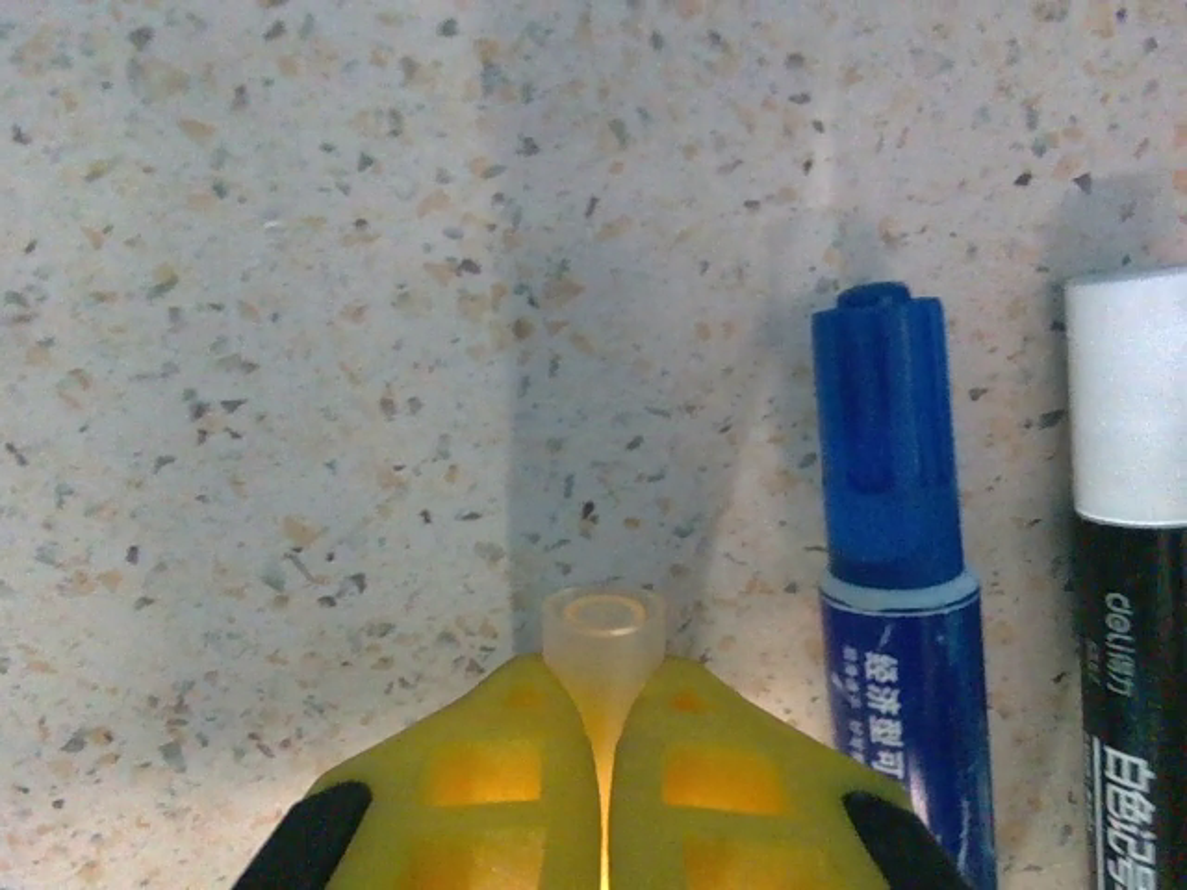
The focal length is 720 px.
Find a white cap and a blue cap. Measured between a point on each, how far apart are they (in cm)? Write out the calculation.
White cap: at (1130, 397), depth ≈ 8.6 cm
Blue cap: at (889, 436), depth ≈ 8.1 cm
Gap in the image plane ≈ 3.2 cm
Depth gap = 8.6 - 8.1 = 0.5 cm
Straight-line distance = sqrt(gap in the image plane^2 + depth gap^2) = sqrt(3.2^2 + 0.5^2) = 3.2 cm
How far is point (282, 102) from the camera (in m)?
0.082
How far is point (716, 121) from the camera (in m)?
0.088
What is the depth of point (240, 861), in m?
0.097
